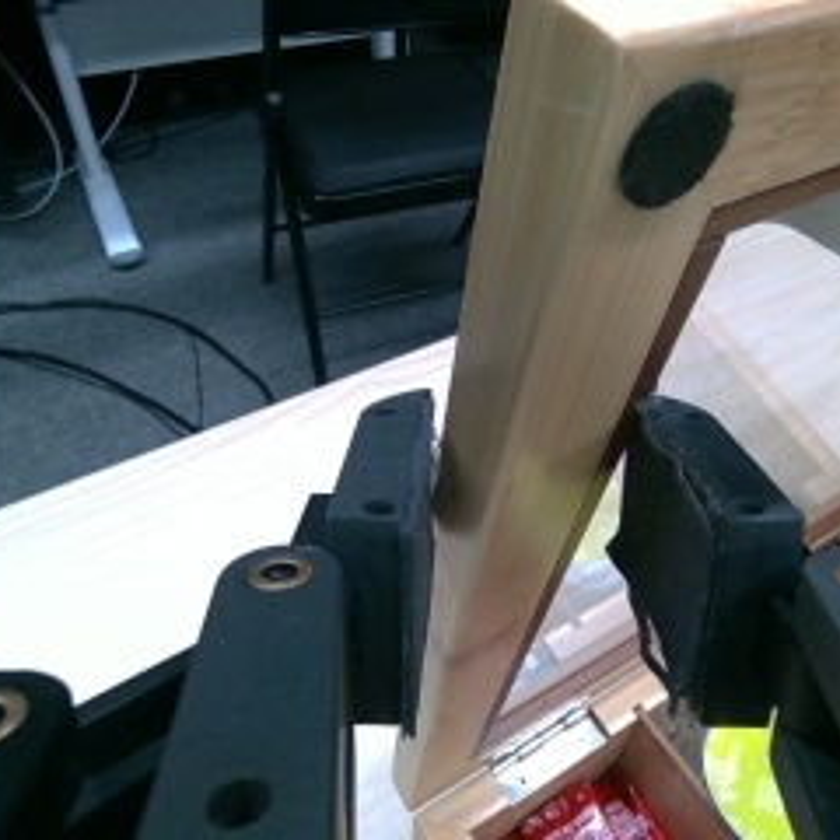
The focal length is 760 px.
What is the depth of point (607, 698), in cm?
25.1
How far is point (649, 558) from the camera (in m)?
0.094
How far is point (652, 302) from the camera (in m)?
0.082
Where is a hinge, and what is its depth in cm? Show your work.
Location: (544, 750)
Opposite edges: (497, 781), (598, 718)
Apparent size = √((598 − 497)² + (781 − 718)²) = 119 px
Physical size ≈ 3.9 cm
Distance from the camera = focal length × physical size ÷ apparent size = 760 × 3.9 ÷ 119 = 24.9 cm
